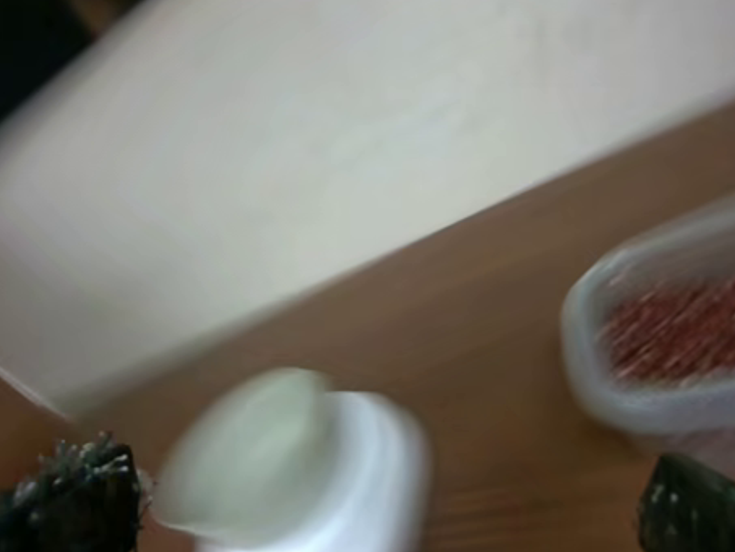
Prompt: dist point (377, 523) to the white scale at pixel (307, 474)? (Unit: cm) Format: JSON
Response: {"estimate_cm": 4.9}

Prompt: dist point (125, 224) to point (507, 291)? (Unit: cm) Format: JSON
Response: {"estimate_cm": 55.9}

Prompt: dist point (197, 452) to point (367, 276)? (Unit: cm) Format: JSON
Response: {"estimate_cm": 33.8}

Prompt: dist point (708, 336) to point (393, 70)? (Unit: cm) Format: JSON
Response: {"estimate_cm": 42.7}

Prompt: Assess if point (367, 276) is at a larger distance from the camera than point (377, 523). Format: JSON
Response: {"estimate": true}

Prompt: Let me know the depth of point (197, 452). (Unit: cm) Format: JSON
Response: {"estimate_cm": 36.8}

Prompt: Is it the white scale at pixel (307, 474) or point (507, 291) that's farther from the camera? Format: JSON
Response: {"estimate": "point (507, 291)"}

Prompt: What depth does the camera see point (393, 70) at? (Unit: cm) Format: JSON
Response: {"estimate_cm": 55.9}

